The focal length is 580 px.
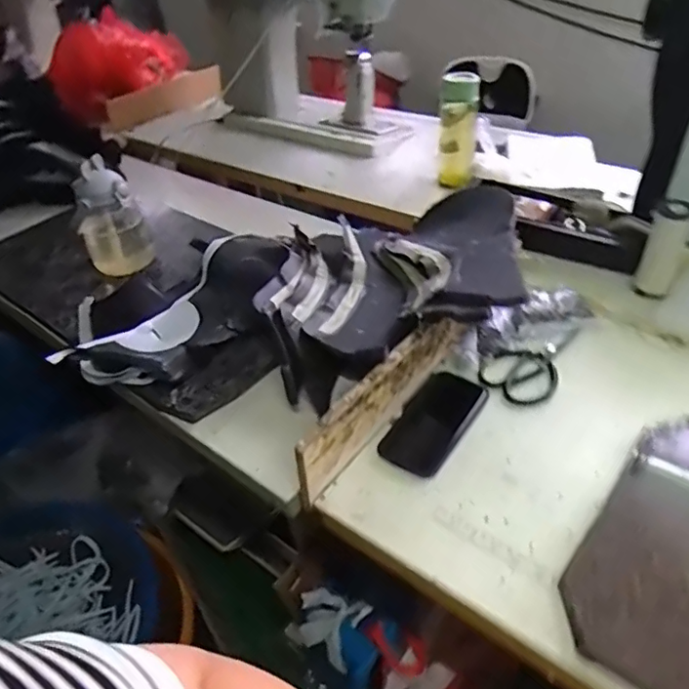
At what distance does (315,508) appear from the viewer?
68.1cm

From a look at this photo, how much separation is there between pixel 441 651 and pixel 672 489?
0.51m

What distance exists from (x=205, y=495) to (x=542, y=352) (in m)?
0.92

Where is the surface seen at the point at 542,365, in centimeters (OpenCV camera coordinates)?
(28.0, 3.0, 82.1)

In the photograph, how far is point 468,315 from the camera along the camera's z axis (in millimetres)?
730

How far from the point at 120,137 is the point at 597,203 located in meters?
1.36

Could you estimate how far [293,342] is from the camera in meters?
0.80

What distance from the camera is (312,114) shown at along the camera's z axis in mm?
1994

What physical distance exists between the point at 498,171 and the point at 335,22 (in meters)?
0.70

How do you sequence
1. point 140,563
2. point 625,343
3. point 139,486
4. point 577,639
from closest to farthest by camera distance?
point 577,639 → point 625,343 → point 140,563 → point 139,486

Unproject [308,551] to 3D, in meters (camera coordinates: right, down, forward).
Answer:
(-0.064, 0.372, 1.037)

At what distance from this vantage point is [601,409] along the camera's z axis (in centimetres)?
74.7

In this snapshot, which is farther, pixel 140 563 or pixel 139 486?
pixel 139 486

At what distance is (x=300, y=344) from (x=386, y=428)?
0.549ft

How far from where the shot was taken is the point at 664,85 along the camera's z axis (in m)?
0.96

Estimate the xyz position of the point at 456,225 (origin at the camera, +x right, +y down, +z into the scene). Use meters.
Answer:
(0.200, -0.212, 1.033)

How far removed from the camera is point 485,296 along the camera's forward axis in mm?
717

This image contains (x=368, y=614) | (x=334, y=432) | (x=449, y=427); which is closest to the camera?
(x=334, y=432)

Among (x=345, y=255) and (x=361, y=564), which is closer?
(x=345, y=255)

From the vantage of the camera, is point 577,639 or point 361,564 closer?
point 577,639

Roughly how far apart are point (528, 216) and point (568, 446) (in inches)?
20.23

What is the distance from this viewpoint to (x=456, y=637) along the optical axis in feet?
3.12

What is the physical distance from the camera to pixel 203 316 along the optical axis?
0.90 metres
